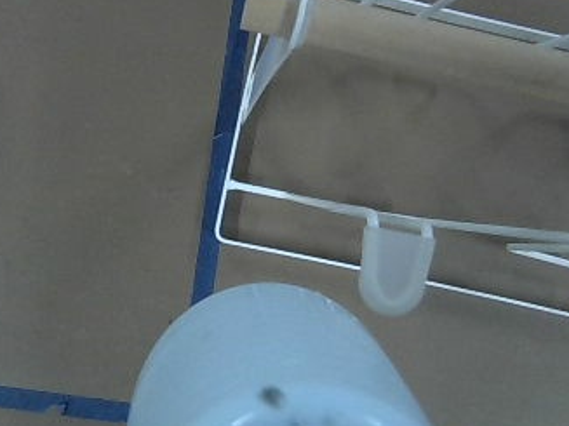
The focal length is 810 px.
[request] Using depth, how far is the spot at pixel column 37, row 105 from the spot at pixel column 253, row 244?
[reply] 12.1 centimeters
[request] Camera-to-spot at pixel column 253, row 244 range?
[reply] 38.0 centimeters
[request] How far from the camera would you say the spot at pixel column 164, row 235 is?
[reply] 38.1 centimeters
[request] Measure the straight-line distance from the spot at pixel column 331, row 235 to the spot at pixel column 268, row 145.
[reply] 5.3 centimeters
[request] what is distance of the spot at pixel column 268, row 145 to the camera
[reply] 38.7 centimeters
